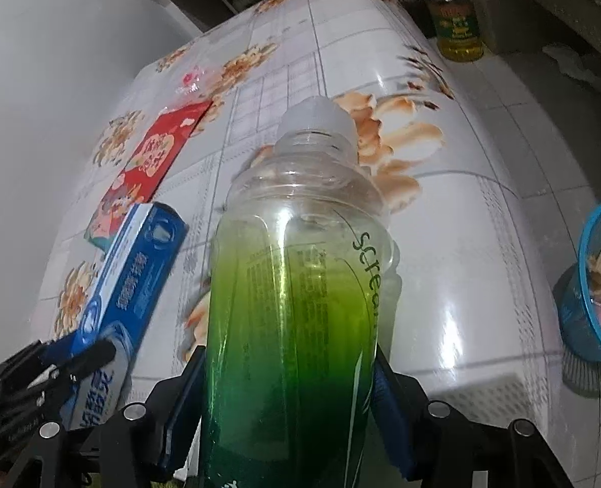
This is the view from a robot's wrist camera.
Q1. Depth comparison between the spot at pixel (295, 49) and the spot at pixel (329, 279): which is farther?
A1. spot at pixel (295, 49)

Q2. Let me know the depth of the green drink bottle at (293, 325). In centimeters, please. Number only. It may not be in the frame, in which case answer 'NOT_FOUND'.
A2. 8

